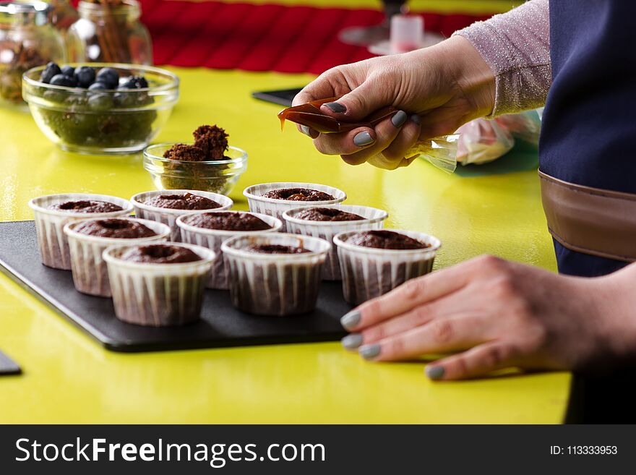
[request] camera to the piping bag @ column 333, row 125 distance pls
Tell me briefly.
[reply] It's about 1.094 m away.
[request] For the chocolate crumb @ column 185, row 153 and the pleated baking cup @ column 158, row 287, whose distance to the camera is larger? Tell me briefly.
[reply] The chocolate crumb.
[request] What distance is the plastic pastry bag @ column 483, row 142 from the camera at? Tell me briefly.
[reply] Approximately 1.314 m.
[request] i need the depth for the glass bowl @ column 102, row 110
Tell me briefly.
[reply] The glass bowl @ column 102, row 110 sits about 1.277 m away.
